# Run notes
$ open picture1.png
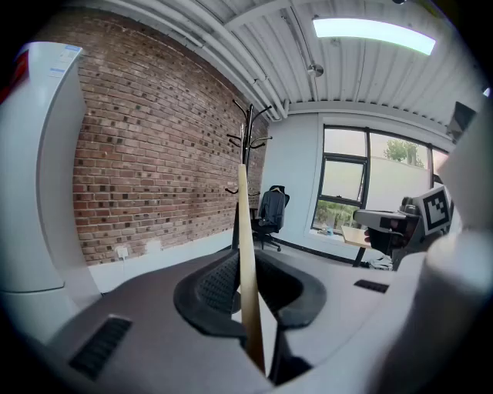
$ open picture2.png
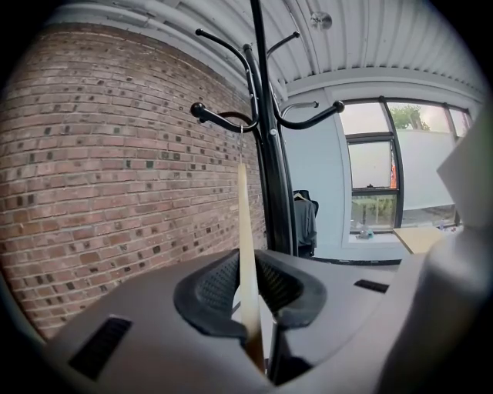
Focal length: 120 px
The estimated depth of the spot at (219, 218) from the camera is 3 ft.
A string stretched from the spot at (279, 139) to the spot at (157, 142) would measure 2 ft.
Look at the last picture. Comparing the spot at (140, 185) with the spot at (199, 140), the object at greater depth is the spot at (199, 140).
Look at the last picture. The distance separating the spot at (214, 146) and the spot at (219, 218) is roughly 2 ft.
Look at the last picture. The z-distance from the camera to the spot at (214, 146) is 3 ft.
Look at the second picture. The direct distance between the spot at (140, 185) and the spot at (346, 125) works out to 9 ft.
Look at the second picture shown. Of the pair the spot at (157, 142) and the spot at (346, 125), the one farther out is the spot at (346, 125).
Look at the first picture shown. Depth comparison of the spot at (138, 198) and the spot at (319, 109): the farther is the spot at (319, 109).
